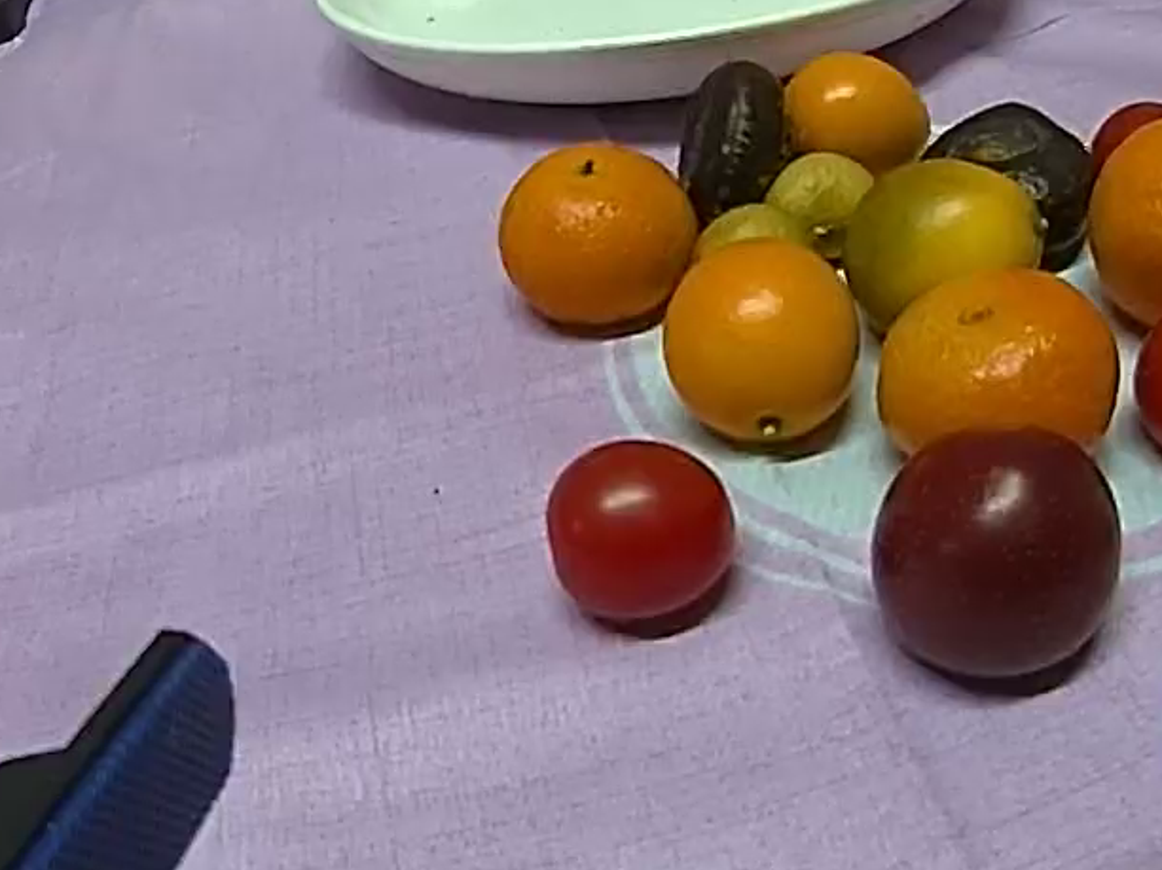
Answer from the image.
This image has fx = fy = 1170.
[request] Would you be wrong to say the dark purple plum is in neither the centre nor the left of the picture?
[reply] No
[request] If the arm swaps the places of the red tomato at (639, 529) and the dark purple plum, which way does the red tomato at (639, 529) travel in the image, right or left?
[reply] Right
